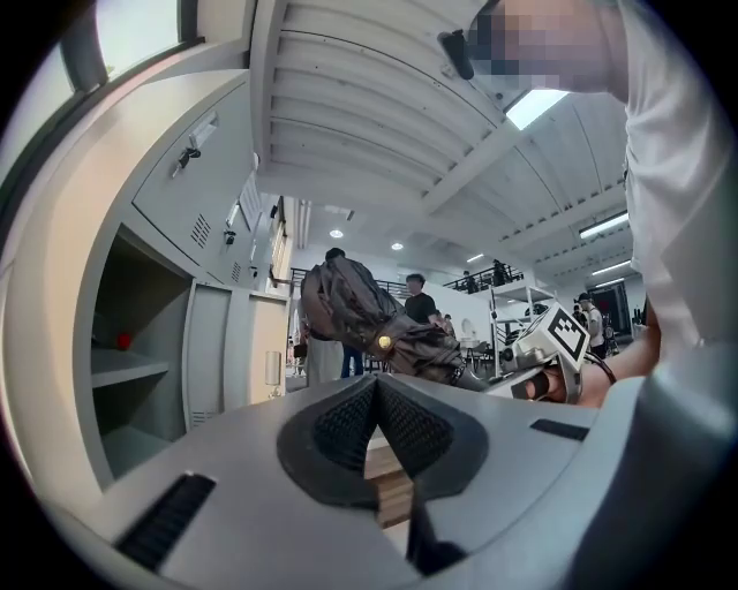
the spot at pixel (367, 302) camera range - 0.223 m
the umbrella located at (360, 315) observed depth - 0.219 m
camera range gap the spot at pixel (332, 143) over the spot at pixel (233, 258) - 0.828 m
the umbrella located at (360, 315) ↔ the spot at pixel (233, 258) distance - 0.604 m
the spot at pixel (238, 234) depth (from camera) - 0.536 m
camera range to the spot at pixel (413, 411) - 0.075 m
